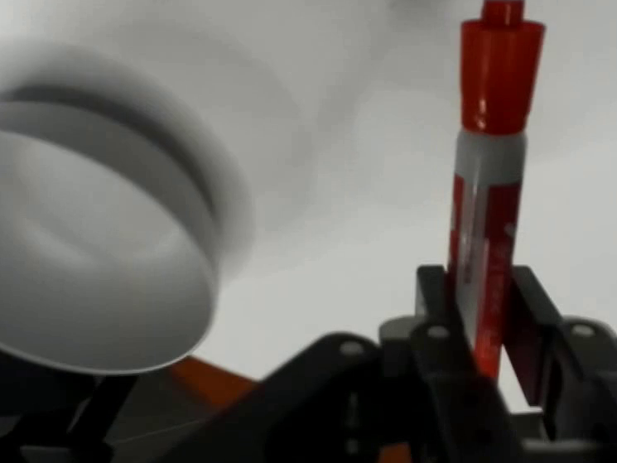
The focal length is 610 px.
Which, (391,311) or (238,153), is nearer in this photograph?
(238,153)

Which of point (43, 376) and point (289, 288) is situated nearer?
point (289, 288)

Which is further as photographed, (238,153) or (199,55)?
(238,153)

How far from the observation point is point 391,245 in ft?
1.169

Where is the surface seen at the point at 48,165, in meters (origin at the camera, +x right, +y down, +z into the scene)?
(-0.146, -0.037, 0.360)

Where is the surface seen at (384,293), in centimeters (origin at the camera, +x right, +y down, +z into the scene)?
(5.0, 4.0, 38.9)

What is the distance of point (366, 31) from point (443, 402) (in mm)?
211

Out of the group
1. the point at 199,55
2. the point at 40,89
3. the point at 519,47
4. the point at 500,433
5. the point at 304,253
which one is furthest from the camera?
the point at 304,253

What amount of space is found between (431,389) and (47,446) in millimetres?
1007

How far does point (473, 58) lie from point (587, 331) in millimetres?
62

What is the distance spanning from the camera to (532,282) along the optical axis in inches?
5.90

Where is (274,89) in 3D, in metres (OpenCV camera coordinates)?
(-0.016, -0.069, 0.298)

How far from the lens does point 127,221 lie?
379mm

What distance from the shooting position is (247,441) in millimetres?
95

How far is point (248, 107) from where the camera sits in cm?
30.8

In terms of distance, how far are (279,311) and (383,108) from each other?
17.6 cm

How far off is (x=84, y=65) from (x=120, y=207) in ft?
0.304

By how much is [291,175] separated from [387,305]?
0.392 ft

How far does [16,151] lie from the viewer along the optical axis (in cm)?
35.4

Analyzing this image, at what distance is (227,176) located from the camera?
0.340 metres

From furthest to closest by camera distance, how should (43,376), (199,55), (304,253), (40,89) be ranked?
(43,376)
(304,253)
(40,89)
(199,55)

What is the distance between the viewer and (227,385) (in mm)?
1839

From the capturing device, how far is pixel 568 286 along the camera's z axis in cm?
35.6
